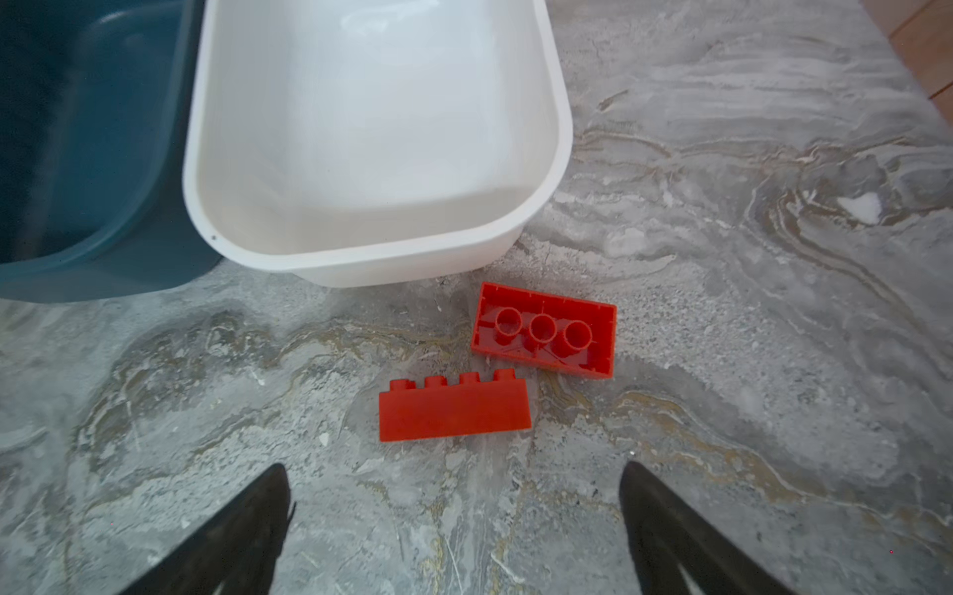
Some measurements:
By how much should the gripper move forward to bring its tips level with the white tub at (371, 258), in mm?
61 millimetres.

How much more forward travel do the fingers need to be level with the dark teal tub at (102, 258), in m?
0.076 metres.

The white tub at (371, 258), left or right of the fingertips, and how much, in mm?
Left: 35 millimetres.

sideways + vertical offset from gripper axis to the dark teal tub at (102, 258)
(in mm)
Left: 160 millimetres and up: 34 millimetres.

